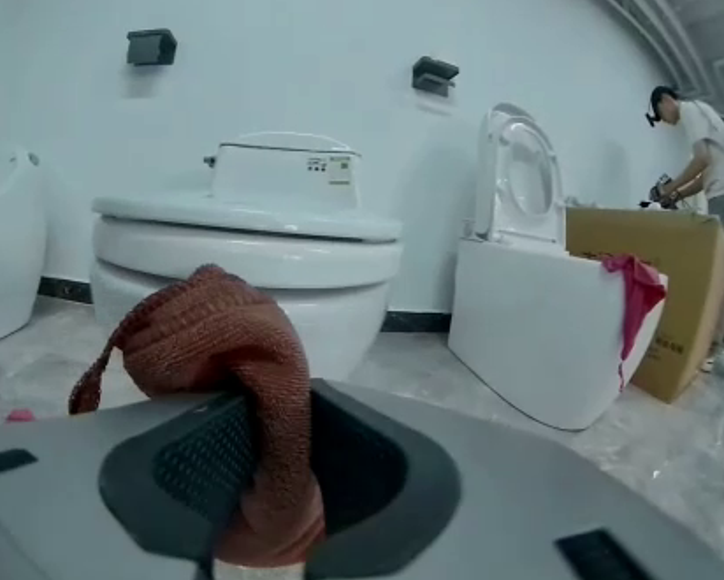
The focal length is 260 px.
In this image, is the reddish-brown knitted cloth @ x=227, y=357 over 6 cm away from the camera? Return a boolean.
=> True
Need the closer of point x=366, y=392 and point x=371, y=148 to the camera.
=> Point x=366, y=392.
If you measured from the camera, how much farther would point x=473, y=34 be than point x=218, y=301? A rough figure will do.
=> 83 cm.
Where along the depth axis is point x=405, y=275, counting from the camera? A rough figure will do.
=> 111 cm.
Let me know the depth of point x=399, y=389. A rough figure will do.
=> 76 cm.
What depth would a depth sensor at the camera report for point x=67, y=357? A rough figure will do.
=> 44 cm.
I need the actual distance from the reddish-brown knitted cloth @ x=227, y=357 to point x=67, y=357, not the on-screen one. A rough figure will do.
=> 84 cm.
